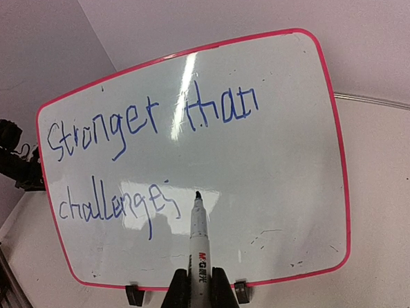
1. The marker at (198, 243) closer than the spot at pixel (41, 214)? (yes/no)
yes
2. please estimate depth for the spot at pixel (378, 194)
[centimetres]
31
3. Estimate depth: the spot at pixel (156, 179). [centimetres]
28
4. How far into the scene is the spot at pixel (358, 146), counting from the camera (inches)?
15
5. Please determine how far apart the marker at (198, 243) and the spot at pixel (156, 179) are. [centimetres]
19
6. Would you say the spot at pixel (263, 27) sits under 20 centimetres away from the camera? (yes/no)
no
